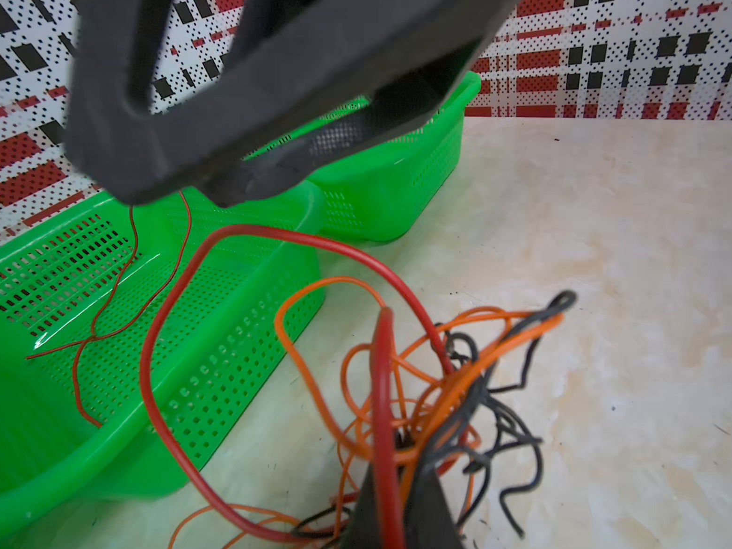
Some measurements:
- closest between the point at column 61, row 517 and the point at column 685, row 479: The point at column 685, row 479
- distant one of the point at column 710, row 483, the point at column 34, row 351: The point at column 34, row 351
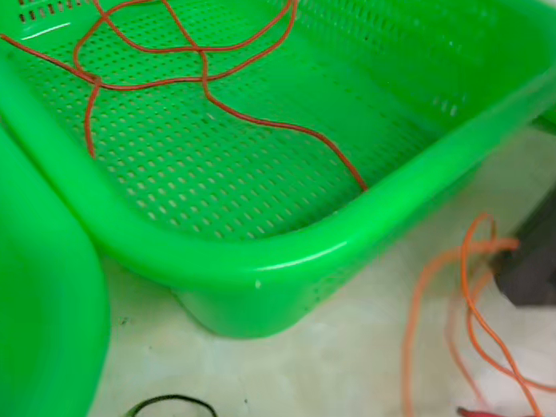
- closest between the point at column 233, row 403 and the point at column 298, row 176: The point at column 233, row 403
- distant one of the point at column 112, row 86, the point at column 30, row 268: The point at column 112, row 86
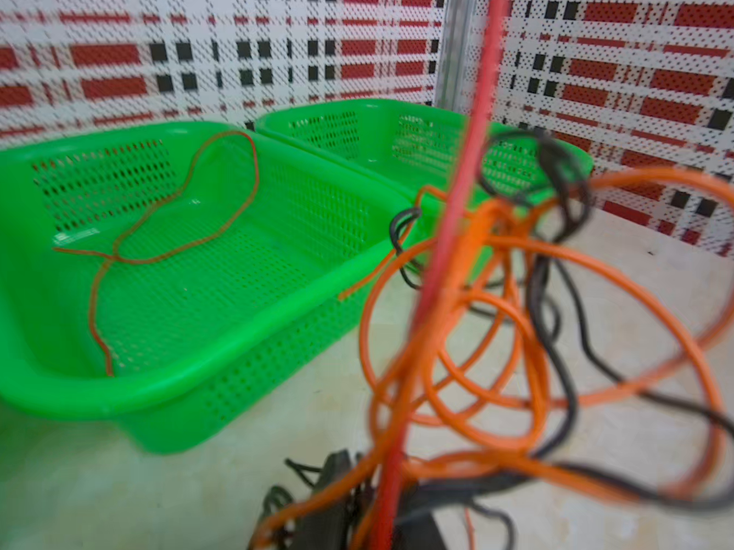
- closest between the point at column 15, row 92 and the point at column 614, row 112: The point at column 15, row 92
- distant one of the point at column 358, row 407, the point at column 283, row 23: The point at column 283, row 23
